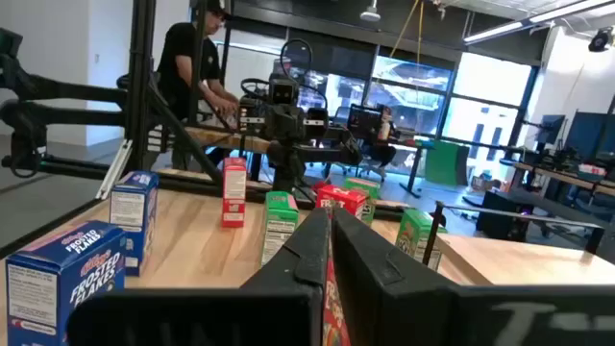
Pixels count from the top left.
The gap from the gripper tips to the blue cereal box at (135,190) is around 34.8 cm.
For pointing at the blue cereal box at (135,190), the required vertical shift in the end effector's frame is down.
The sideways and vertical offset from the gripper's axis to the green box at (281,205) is 4.4 cm to the left and 13.3 cm down.
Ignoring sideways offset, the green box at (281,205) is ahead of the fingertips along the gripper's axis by 27.9 cm.
